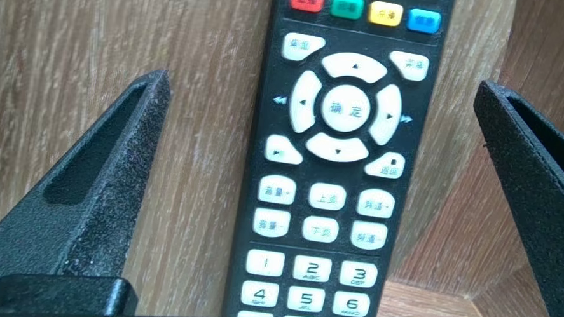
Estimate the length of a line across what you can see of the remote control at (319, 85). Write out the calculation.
Actual size ~ 5.1 cm
Edges: (261, 76), (428, 104)
Size in pixels = sqrt((428 - 261)**2 + (104 - 76)**2) = 169 px
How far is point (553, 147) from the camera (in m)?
0.094
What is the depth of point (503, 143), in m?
0.104
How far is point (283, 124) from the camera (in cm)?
12.4
